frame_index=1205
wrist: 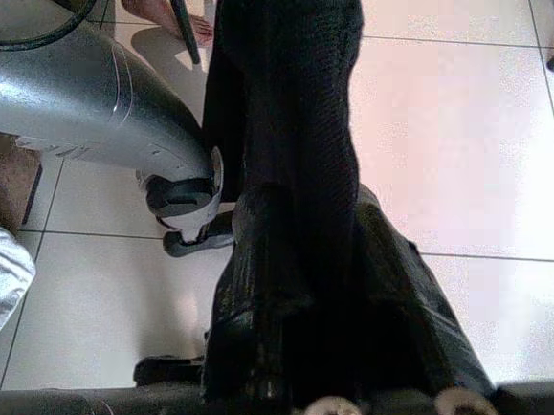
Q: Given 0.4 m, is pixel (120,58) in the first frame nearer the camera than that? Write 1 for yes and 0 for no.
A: 1
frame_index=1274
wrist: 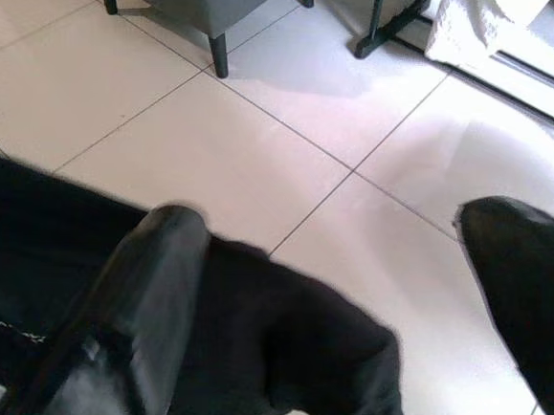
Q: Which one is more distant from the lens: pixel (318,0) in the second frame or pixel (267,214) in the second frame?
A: pixel (318,0) in the second frame
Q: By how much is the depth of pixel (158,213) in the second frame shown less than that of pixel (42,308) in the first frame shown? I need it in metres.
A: 0.645
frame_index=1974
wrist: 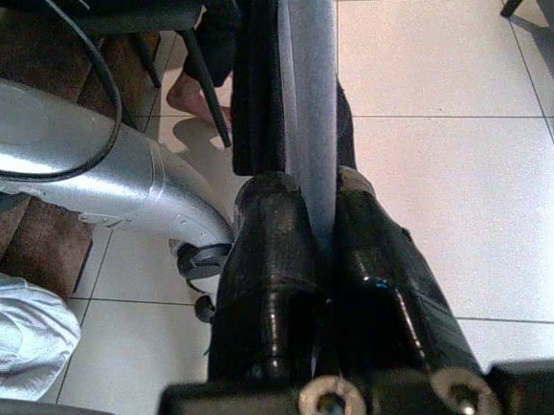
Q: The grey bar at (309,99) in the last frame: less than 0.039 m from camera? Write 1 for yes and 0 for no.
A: 0
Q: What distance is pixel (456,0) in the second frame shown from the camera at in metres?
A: 0.751
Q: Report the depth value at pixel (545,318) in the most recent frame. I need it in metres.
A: 0.734
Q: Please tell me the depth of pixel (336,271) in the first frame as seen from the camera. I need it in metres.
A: 0.064
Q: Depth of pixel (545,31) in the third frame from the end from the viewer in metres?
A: 0.965
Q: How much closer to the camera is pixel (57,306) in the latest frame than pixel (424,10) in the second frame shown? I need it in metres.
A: 0.348
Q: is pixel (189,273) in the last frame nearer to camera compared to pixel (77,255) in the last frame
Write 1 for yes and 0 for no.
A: 1
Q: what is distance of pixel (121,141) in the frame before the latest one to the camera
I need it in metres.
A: 0.959
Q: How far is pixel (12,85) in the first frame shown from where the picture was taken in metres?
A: 0.220
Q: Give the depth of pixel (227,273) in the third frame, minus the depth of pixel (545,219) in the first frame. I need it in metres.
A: -0.690
